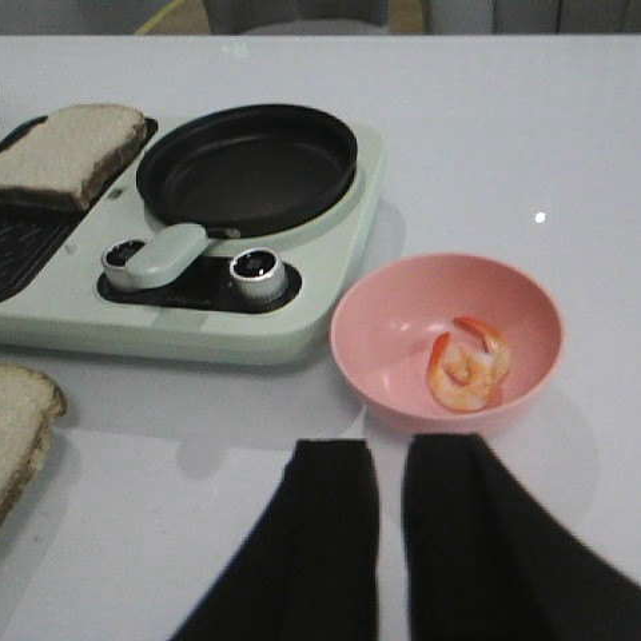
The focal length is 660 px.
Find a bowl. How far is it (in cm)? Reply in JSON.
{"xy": [389, 319], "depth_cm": 41.2}
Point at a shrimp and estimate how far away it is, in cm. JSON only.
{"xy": [464, 374], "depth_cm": 39.4}
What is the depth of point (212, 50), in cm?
83.5
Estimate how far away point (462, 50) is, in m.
0.78
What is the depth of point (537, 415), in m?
0.39
